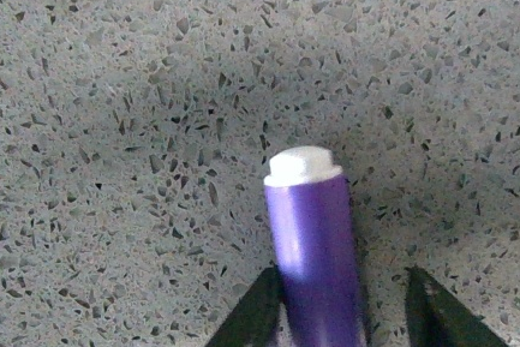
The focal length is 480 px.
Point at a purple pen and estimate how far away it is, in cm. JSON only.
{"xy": [306, 187], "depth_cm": 8.7}
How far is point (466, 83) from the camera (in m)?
0.096
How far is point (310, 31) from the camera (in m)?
0.096
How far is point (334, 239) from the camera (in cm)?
8.9
